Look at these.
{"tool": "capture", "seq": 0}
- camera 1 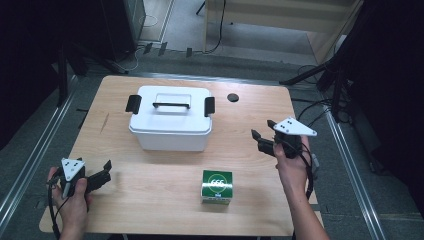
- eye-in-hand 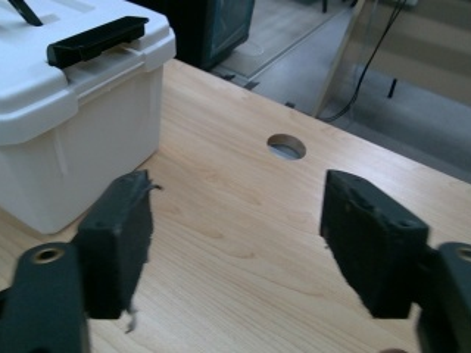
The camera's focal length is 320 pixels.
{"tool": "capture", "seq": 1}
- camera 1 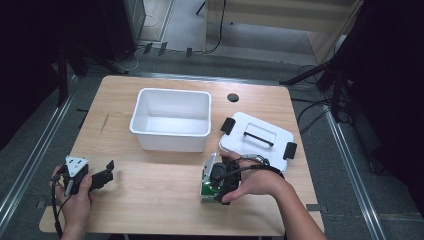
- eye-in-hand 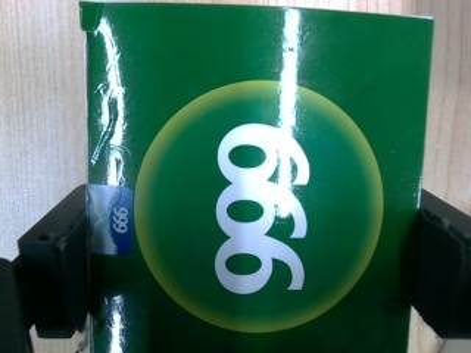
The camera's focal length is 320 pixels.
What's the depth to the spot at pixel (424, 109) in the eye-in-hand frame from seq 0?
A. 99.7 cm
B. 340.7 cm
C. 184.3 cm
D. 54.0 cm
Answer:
C
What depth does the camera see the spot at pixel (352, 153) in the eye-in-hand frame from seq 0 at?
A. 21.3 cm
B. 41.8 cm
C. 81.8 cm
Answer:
B
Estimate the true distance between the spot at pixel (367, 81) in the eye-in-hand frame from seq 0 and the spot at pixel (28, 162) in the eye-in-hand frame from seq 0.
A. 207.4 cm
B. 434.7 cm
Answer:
A
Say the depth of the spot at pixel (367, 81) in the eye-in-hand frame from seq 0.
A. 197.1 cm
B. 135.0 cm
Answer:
A
